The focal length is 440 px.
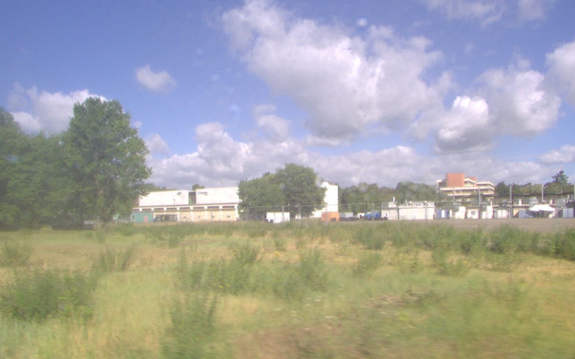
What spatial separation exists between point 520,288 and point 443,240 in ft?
22.5

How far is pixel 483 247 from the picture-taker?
13.1 metres

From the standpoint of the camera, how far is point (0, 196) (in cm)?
4553

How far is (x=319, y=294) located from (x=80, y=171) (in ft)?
118

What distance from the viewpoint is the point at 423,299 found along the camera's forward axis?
7.11 m

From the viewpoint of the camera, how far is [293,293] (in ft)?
22.2

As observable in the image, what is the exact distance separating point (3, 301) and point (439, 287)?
7.25 meters

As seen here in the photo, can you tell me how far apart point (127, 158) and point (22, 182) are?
16649 mm

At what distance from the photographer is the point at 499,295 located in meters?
6.73

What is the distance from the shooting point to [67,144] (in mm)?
40606

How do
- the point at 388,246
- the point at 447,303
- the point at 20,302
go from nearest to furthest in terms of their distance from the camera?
the point at 20,302
the point at 447,303
the point at 388,246

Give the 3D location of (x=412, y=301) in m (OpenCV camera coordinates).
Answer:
(2.12, 2.00, 7.29)

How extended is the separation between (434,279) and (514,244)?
5.05 m

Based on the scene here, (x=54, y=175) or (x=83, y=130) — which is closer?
(x=83, y=130)

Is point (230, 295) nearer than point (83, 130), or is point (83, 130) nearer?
point (230, 295)

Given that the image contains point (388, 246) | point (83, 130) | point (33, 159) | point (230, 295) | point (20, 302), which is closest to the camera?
point (20, 302)

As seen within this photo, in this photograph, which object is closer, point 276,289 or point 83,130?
point 276,289

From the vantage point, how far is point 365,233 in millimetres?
17218

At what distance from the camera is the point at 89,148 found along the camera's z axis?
36177 mm

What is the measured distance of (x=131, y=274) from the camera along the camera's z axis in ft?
33.6

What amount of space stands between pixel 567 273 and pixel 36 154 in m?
46.3

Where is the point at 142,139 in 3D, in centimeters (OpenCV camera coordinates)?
(-1305, -346, 3983)

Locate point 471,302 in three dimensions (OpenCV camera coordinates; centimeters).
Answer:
(262, 168, 612)
